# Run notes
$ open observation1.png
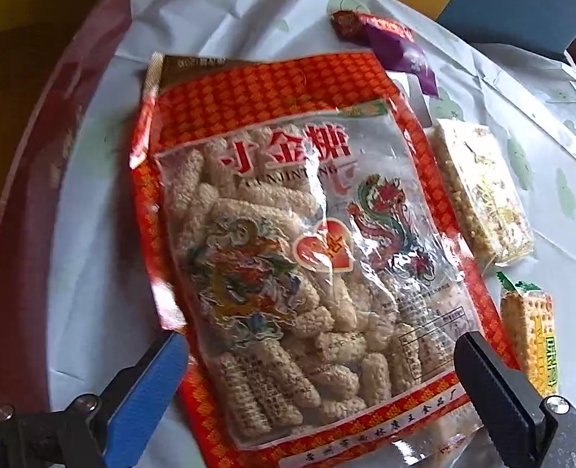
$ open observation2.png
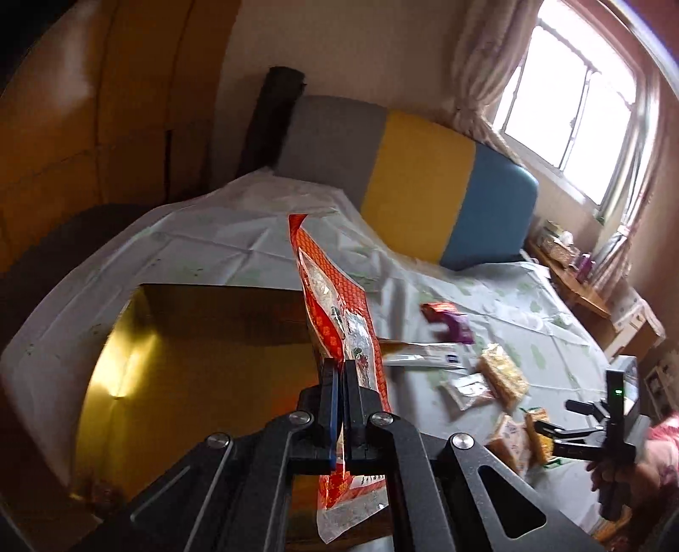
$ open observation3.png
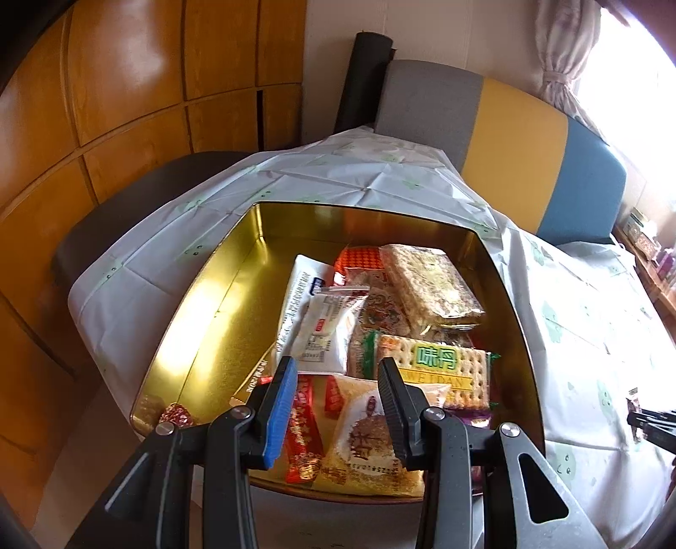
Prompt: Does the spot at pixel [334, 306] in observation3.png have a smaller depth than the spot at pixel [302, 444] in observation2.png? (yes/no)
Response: No.

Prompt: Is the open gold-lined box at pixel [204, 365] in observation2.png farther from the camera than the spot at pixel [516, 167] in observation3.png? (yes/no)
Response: No.

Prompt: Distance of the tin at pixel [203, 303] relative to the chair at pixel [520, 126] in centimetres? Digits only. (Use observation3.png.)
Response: 108

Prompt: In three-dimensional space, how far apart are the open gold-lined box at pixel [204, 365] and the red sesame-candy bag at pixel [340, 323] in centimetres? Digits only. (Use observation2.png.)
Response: 20

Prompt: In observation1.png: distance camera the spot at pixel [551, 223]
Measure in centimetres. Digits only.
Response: 24

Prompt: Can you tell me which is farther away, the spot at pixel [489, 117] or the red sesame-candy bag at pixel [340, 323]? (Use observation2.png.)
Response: spot at pixel [489, 117]

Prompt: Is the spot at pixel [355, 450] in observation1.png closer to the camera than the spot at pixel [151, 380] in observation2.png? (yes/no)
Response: Yes.

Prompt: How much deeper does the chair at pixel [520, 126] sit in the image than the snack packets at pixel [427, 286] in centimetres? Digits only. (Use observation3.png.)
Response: 39

